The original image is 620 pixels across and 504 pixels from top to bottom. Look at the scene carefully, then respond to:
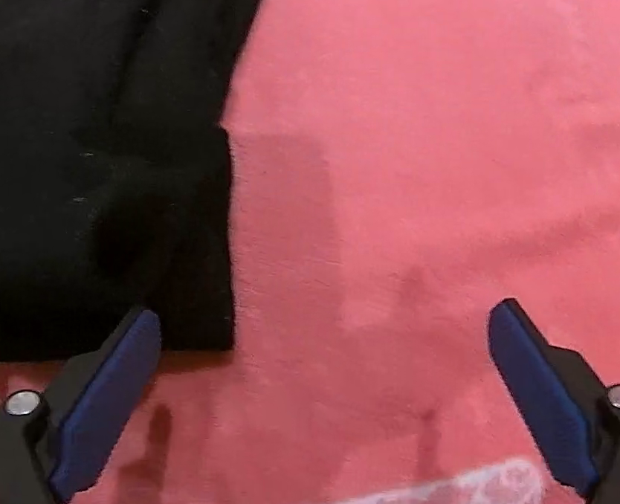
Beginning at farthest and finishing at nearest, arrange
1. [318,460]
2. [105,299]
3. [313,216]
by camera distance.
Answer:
[313,216], [318,460], [105,299]

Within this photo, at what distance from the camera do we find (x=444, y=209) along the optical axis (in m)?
0.183

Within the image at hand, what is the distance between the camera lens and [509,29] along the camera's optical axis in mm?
240

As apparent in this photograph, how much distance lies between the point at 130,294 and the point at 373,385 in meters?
0.090

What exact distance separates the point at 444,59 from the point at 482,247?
0.110m

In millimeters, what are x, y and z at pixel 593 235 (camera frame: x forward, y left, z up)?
(180, -129, 3)

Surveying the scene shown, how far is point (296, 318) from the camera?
6.64 inches

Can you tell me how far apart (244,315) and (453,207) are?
94 mm

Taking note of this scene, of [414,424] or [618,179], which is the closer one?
[414,424]

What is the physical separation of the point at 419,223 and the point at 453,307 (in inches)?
1.44

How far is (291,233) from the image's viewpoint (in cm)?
17.9

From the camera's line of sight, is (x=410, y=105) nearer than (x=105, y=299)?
No

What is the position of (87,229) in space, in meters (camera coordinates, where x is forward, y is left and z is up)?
(0.121, 0.064, 0.005)

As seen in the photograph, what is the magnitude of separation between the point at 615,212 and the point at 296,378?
0.165 metres

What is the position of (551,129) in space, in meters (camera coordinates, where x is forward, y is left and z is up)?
(0.203, -0.124, 0.058)

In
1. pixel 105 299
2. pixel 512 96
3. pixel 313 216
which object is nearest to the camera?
pixel 105 299

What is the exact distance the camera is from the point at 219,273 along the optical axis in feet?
0.531

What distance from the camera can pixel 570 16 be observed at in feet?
0.851

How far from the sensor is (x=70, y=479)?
2.61 inches

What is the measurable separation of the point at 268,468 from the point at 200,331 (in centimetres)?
5.5

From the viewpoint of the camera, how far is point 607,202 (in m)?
0.187

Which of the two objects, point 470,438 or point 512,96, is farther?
point 512,96

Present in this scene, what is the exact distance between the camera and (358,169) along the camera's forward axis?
0.190m
